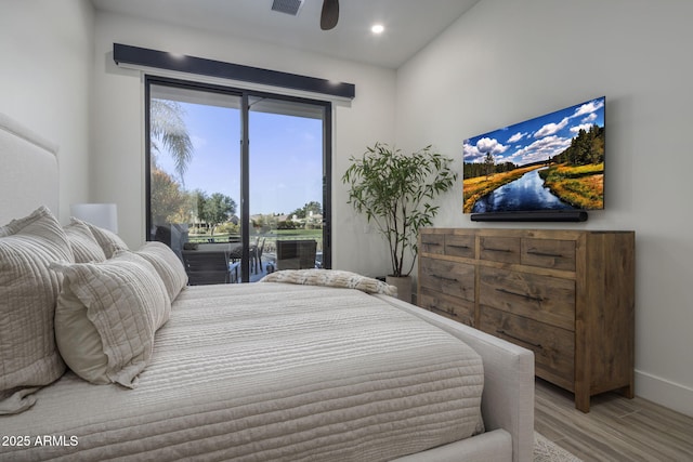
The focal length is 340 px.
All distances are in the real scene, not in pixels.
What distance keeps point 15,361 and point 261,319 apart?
725mm

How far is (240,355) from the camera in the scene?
1005mm

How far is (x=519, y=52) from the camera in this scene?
267 centimetres

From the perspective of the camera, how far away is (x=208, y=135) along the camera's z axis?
3629 millimetres

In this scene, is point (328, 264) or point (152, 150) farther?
point (328, 264)

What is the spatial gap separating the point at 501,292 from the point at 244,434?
1946 mm

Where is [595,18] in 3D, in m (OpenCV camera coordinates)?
(1.57, -1.34, 2.14)

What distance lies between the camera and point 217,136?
3.67 m

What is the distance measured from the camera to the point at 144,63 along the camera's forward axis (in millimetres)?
3188

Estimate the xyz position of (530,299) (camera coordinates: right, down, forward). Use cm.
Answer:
(111, 41, 205)

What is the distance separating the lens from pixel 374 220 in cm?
424

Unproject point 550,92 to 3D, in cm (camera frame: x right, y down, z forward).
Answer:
(146, -99, 242)

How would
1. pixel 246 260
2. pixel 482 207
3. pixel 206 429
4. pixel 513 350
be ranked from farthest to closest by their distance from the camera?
pixel 246 260 > pixel 482 207 > pixel 513 350 > pixel 206 429

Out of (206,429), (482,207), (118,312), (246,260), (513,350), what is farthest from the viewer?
(246,260)

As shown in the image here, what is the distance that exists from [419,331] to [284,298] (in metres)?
0.76

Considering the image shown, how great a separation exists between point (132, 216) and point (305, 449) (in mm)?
3197

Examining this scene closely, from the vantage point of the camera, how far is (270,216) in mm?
3898

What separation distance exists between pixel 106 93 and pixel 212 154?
104 cm

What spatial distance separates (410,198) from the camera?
13.3 ft

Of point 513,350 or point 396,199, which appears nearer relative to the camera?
point 513,350

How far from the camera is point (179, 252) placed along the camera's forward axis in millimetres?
3523

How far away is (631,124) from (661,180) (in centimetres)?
36

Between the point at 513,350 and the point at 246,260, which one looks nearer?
the point at 513,350
